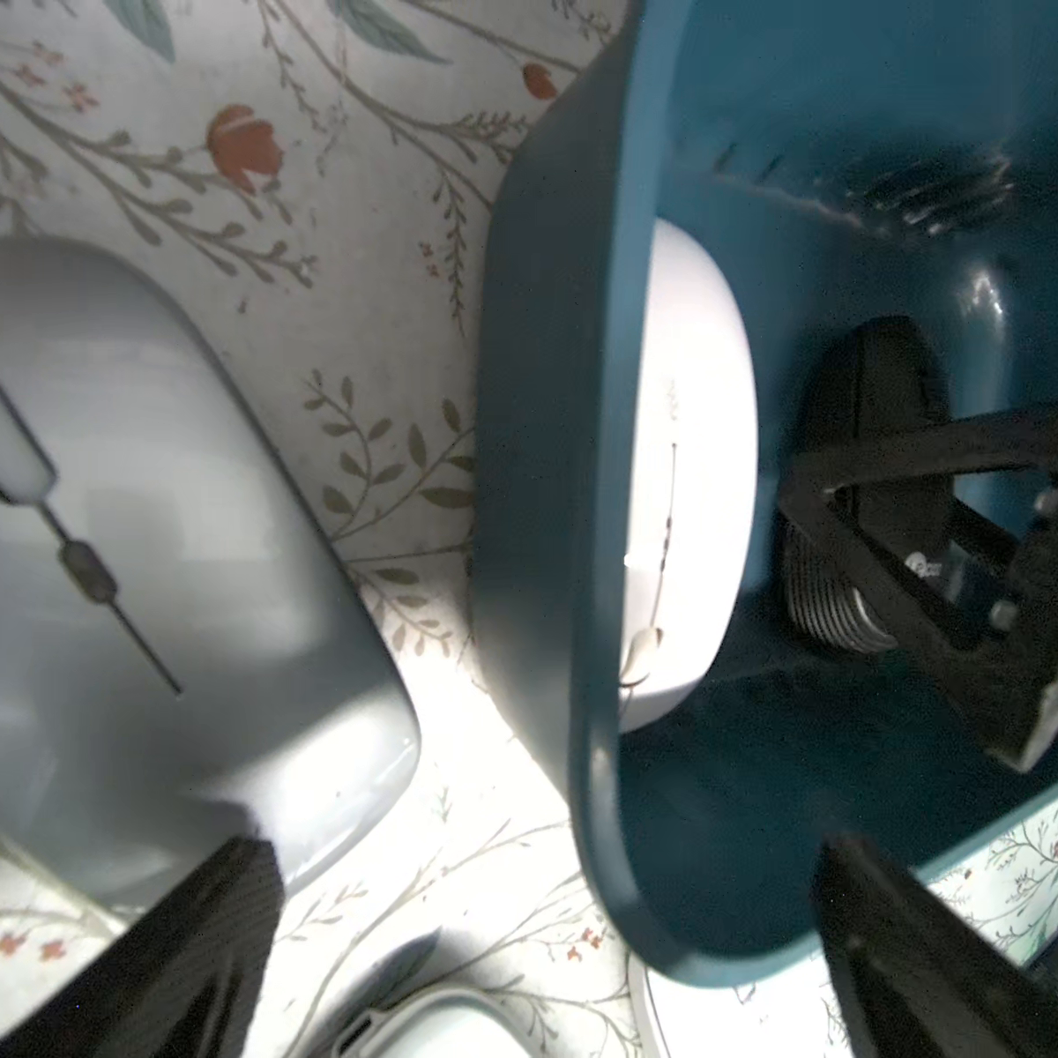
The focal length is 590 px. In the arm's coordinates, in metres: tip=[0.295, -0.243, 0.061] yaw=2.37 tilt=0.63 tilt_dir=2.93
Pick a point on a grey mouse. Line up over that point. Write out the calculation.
Grey mouse: at (2, 487)
Where the gripper would land: (538, 864)
Gap right in the picture ≈ -0.064 m
Gap up in the picture ≈ 0.058 m
Picture right, in the arm's axes = (cos(yaw), sin(yaw)) = (cos(2.37), sin(2.37)) = (-0.717, 0.697)
Picture up, in the arm's axes = (-sin(yaw), cos(yaw)) = (-0.697, -0.717)
Move = gap right · picture right + gap up · picture up = -0.064 · (-0.717, 0.697) + 0.058 · (-0.697, -0.717) = (0.005, -0.086) m
Target = tip + move = (0.295, -0.243) + (0.005, -0.086) = (0.300, -0.329) m
Length of the move = √(0.005² + (-0.086)²) = 0.086 m
Lined up before the move (within 0.02 m)? 0.086 ≥ 0.02, so no
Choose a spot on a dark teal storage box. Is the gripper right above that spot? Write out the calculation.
Dark teal storage box: at (972, 167)
Where the gripper would land: (538, 864)
Gap right in the picture ≈ 0.140 m
Gap up in the picture ≈ 0.128 m
Picture right, in the arm's axes = (cos(yaw), sin(yaw)) = (cos(2.37), sin(2.37)) = (-0.717, 0.697)
Picture up, in the arm's axes = (-sin(yaw), cos(yaw)) = (-0.697, -0.717)
Move = gap right · picture right + gap up · picture up = 0.140 · (-0.717, 0.697) + 0.128 · (-0.697, -0.717) = (-0.190, 0.006) m
Target = tip + move = (0.295, -0.243) + (-0.190, 0.006) = (0.105, -0.237) m
Length of the move = √((-0.190)² + 0.006²) = 0.190 m
Lined up (within 0.02 m)? 0.190 ≥ 0.02, so no
